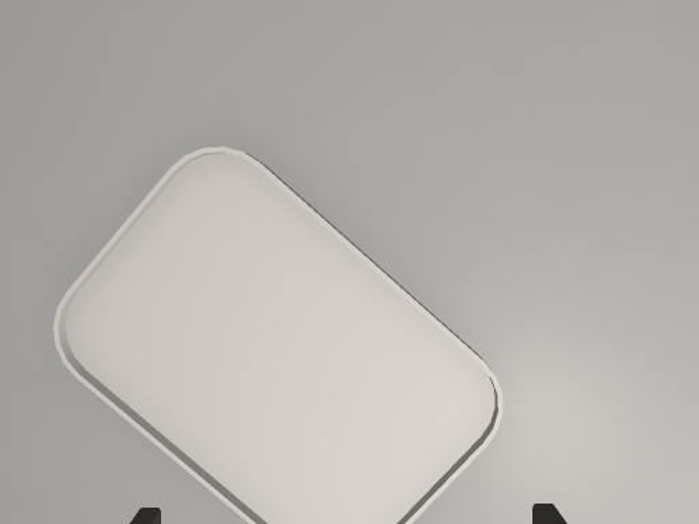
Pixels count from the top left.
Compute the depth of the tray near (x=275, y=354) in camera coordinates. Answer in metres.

0.302

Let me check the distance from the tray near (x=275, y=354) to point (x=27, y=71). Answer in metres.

0.182

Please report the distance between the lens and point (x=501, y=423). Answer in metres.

0.306

